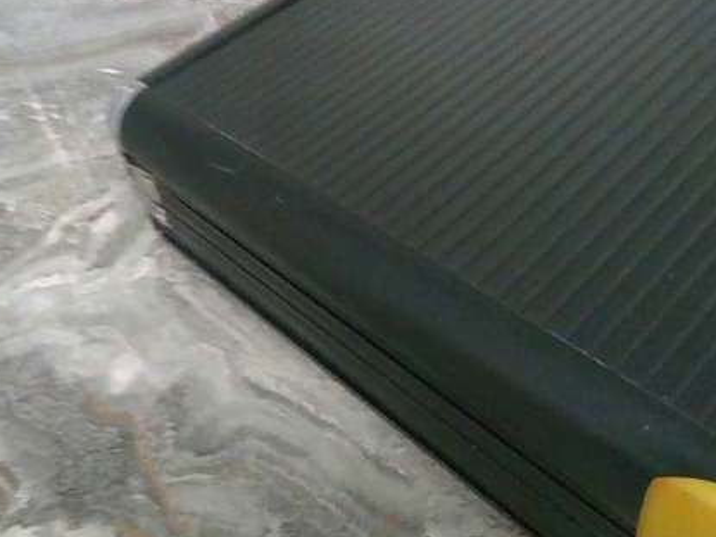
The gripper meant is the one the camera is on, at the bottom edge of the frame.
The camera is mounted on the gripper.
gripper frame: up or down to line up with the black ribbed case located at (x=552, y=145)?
Up.
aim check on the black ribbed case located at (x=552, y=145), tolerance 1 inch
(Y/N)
N.
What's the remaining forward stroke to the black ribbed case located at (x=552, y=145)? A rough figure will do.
0.09 metres.
